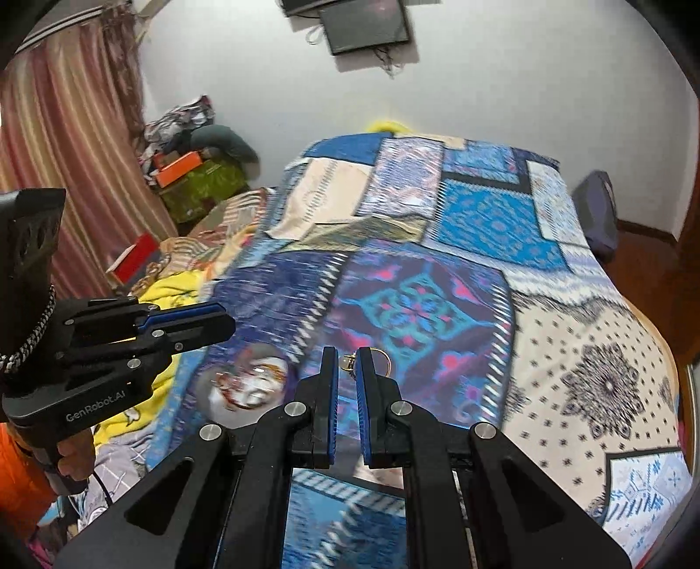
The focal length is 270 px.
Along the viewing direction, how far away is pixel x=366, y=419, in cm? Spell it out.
Eight centimetres
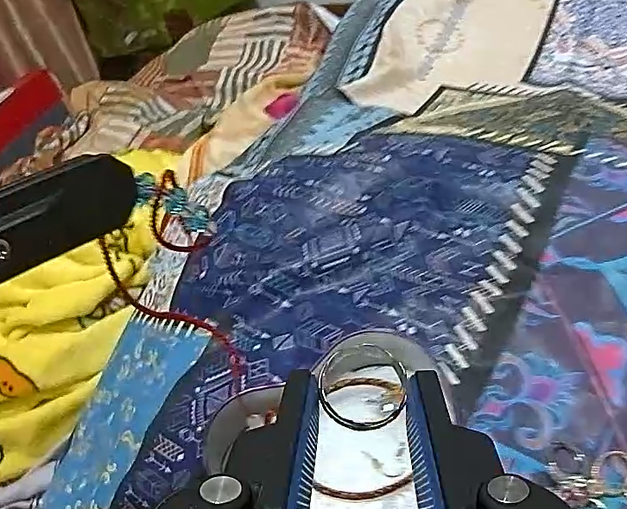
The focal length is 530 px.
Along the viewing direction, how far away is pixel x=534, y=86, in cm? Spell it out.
Forty-seven centimetres
